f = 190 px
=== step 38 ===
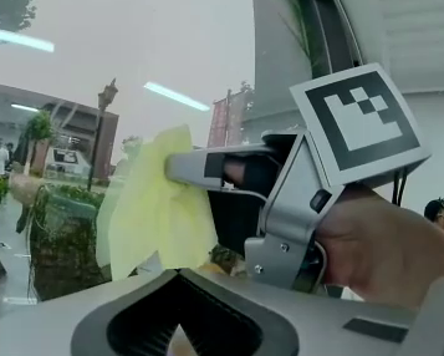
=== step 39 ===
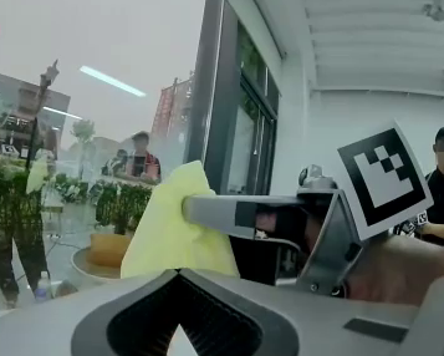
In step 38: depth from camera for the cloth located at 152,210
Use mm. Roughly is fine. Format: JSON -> {"result_mm": 171}
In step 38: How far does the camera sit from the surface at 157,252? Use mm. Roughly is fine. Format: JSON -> {"result_mm": 171}
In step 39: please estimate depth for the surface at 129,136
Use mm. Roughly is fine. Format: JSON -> {"result_mm": 727}
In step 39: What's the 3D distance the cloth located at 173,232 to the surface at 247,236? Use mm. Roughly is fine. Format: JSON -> {"result_mm": 66}
